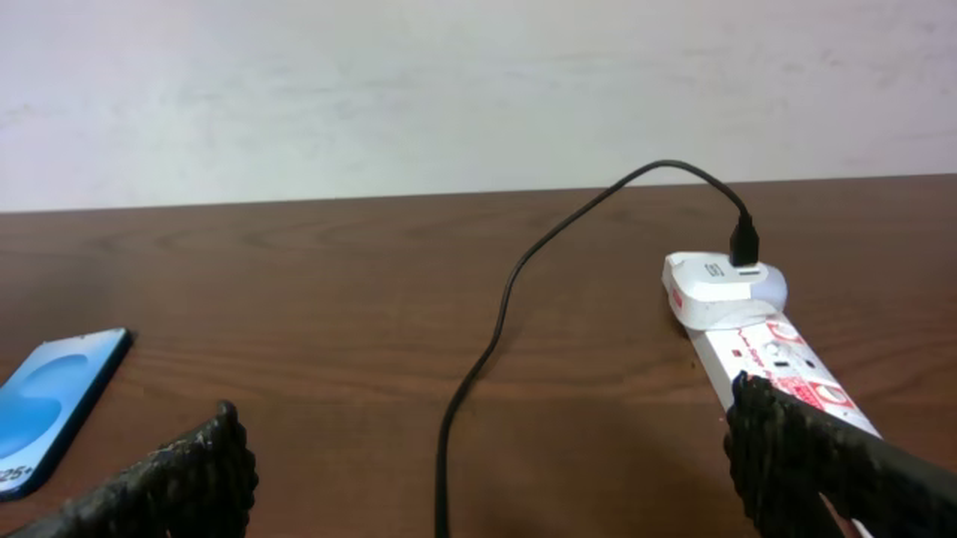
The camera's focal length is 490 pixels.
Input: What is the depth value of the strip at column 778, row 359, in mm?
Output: 297 millimetres
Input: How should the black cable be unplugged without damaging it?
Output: Grip the connector, not the cord.
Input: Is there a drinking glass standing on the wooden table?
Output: No, there is no drinking glass on the table.
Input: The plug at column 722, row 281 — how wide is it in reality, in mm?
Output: 52 millimetres
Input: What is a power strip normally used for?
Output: Powering several devices from one outlet.
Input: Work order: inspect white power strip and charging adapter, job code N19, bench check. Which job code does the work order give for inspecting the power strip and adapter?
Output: The job code is N19.
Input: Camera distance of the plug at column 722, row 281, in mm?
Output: 317 millimetres
